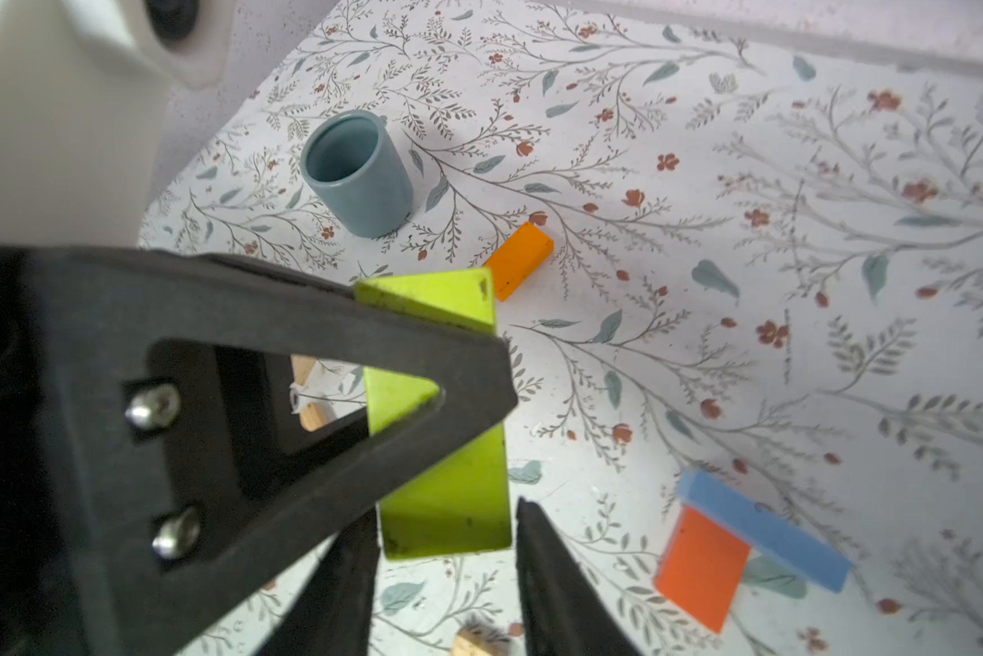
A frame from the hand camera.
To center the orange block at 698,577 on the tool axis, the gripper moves 13 cm to the right and 11 cm down.
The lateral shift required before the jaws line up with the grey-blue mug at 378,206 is 6 cm to the left.
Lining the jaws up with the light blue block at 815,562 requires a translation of 16 cm to the right and 8 cm down.
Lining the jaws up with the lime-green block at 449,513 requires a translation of 0 cm to the right and 1 cm up.
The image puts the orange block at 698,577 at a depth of 19 cm.
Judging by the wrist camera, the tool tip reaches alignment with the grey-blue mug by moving up.
